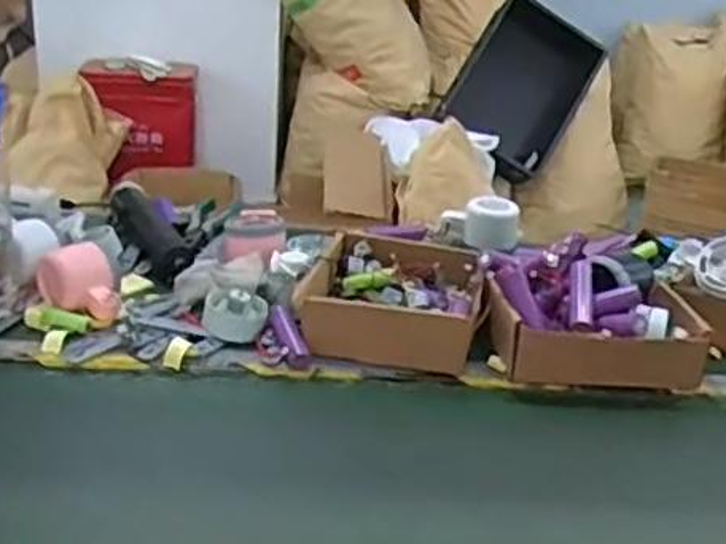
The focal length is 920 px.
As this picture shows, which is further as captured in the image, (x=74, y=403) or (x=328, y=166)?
(x=328, y=166)

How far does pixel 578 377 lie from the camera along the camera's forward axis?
75.6 cm

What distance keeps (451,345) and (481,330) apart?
3.48 inches

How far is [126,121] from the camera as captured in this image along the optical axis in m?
2.841

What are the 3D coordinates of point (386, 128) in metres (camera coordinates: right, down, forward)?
(0.067, -0.421, 2.683)

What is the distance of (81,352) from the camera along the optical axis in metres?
0.752

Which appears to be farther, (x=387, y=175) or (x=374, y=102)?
(x=374, y=102)

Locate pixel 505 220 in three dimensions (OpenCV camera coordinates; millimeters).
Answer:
(159, -58, 1027)

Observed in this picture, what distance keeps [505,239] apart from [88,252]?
1.474ft

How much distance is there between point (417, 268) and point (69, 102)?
2.120 metres

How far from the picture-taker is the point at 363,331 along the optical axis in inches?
30.67

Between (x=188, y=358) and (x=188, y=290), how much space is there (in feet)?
0.280

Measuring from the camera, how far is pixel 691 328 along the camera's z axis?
754mm

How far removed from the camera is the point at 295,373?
29.71 inches

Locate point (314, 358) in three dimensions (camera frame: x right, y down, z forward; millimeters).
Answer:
(-40, 72, 758)

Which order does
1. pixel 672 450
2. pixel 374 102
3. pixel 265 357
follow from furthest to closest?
pixel 374 102 → pixel 265 357 → pixel 672 450

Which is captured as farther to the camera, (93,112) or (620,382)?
(93,112)

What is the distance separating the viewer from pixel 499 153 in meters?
2.910

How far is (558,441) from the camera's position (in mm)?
661

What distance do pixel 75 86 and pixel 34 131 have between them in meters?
0.239

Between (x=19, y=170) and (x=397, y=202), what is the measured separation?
1.047m

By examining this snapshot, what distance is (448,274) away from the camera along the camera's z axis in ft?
2.877

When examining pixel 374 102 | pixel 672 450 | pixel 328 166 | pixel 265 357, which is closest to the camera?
pixel 672 450
